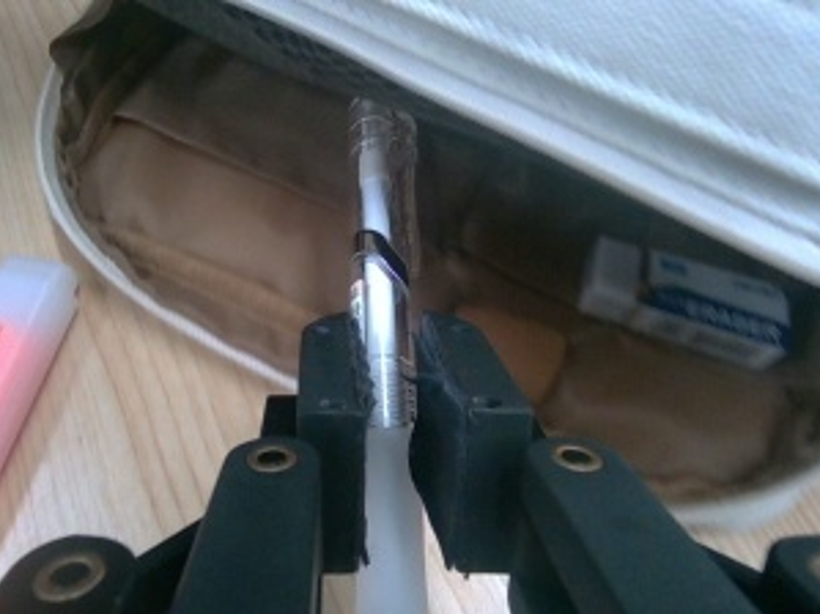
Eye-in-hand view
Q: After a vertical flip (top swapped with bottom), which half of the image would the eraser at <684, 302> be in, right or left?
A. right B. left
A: A
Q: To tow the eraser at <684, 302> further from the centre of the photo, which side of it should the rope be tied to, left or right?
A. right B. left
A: A
